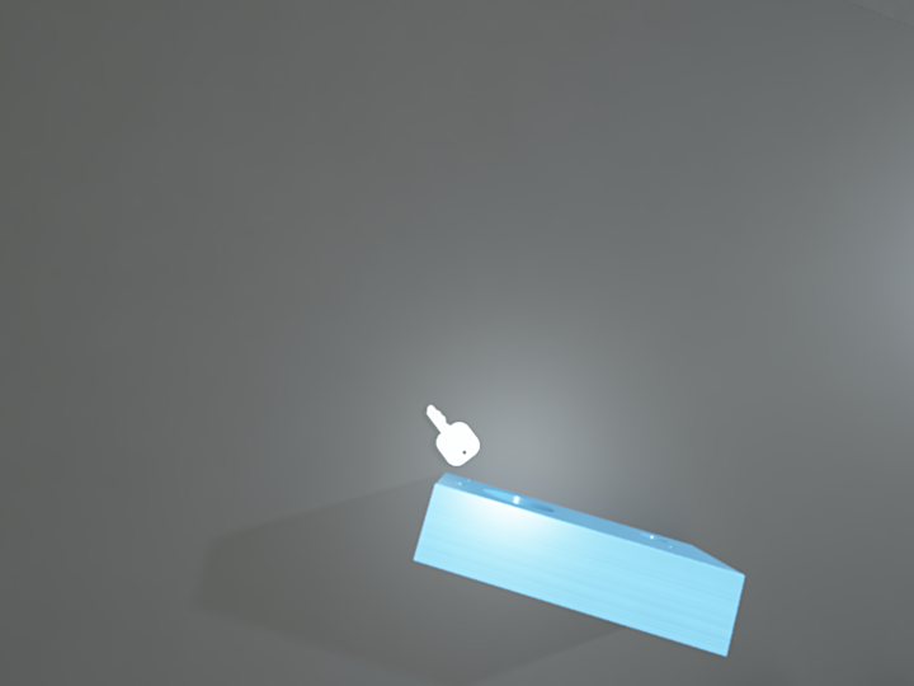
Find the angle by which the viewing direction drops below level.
Approximately 82 deg.

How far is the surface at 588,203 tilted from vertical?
Approximately 90 deg.

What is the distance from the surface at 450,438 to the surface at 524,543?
Approximately 11.6 centimeters.

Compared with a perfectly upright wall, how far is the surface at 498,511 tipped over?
Approximately 89 deg.

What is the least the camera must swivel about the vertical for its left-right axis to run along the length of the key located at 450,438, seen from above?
Approximately 52 deg.

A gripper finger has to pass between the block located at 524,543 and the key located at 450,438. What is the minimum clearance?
Approximately 0.7 centimeters.

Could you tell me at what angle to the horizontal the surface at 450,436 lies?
Approximately 1 deg.

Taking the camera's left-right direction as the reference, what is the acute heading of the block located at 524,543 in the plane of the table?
Approximately 16 deg.

